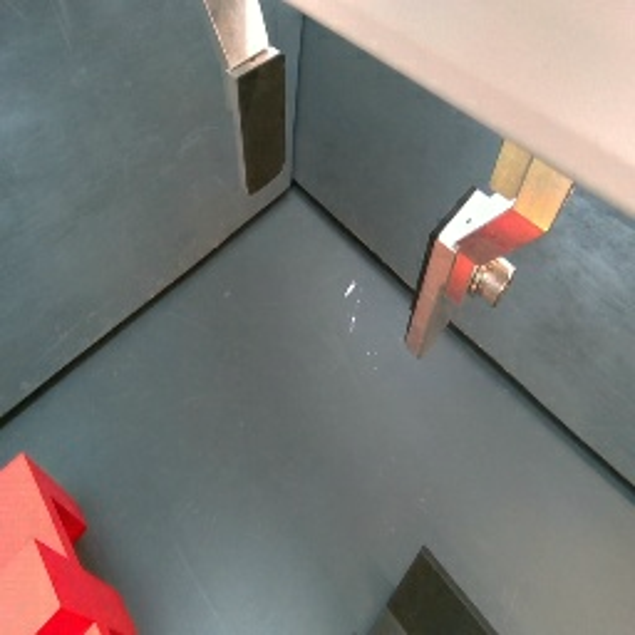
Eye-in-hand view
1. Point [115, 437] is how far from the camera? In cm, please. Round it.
30
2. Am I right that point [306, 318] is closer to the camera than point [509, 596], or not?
No
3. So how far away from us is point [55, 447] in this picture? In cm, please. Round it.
30
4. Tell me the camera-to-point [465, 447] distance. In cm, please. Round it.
30
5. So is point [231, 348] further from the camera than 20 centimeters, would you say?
Yes
